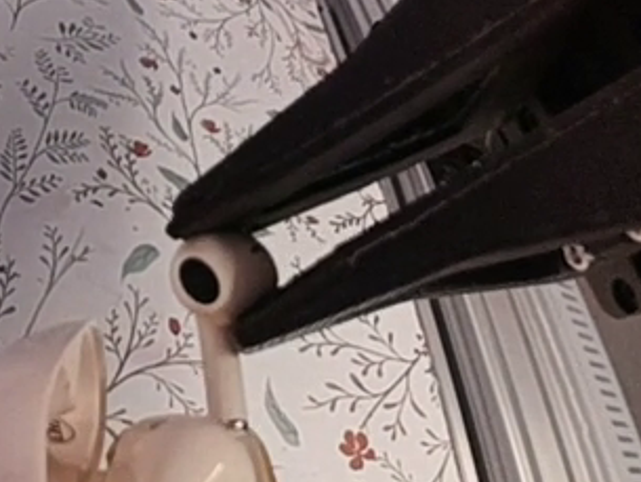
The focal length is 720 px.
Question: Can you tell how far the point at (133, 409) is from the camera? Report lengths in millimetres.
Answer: 253mm.

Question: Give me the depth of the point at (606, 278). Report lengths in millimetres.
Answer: 139mm.

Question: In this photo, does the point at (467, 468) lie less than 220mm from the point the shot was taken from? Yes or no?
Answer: No.

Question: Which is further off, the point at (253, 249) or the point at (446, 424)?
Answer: The point at (446, 424).

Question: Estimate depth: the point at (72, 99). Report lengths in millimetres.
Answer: 347mm.

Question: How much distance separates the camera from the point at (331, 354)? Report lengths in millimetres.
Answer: 327mm.

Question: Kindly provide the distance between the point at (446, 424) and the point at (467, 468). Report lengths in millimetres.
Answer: 24mm.

